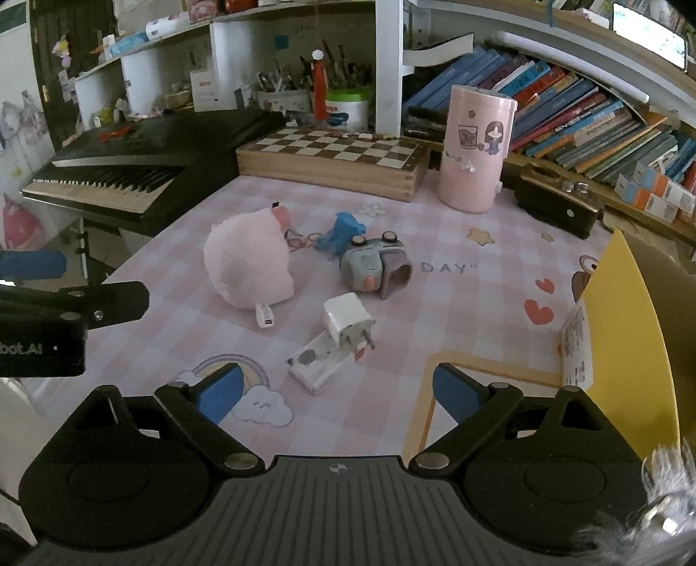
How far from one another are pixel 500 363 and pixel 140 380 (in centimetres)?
29.4

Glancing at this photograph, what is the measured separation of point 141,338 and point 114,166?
562mm

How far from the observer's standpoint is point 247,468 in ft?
0.176

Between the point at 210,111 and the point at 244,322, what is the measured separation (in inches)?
23.89

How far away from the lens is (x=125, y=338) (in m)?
0.257

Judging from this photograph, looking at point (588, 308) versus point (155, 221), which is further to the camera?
point (155, 221)

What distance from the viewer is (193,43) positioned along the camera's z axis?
2.527ft

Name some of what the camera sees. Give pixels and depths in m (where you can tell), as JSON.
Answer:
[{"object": "yellow box", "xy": [627, 330]}, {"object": "pink checked desk mat", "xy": [391, 227]}, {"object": "grey toy car", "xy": [373, 265], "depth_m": 0.272}, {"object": "pink cylindrical tin", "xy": [473, 152], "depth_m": 0.349}, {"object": "white plug adapter", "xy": [348, 320], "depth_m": 0.221}, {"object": "wooden chessboard box", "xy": [330, 158], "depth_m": 0.423}]

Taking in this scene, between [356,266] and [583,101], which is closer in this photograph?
[356,266]

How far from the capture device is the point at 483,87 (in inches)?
17.78

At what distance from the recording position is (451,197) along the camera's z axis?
40.4cm

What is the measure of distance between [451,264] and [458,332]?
0.092 meters

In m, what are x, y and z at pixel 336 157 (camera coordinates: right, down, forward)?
(0.000, -0.181, 0.424)

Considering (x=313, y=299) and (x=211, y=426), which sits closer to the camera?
(x=211, y=426)

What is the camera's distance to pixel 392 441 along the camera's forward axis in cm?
19.5

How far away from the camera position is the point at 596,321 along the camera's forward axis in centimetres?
18.1

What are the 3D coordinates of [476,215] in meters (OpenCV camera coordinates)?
(0.187, -0.098, 0.398)

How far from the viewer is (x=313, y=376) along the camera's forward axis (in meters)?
0.218
